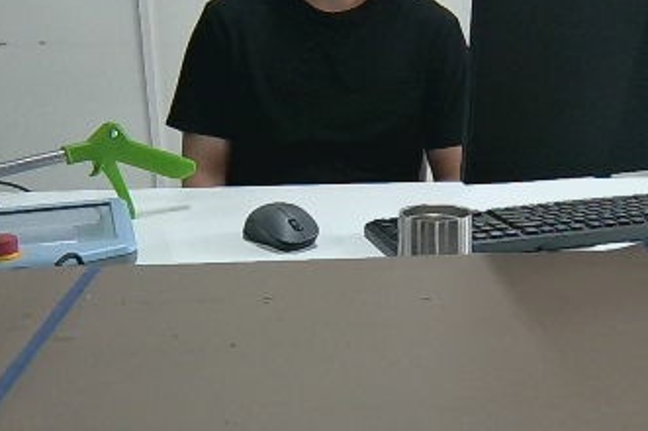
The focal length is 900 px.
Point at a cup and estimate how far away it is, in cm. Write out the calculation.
Location: (431, 228)
Endpoints: (398, 230), (470, 230)
Size in the image = 470 - 398 = 72 px
Real size ≈ 5.6 cm
Depth = focal length × real size / size in the image = 900 × 5.6 / 72 = 70.0 cm
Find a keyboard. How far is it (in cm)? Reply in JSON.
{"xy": [627, 218], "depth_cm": 107.8}
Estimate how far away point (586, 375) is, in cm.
46.5
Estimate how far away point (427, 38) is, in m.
1.512
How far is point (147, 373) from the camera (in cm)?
46.7
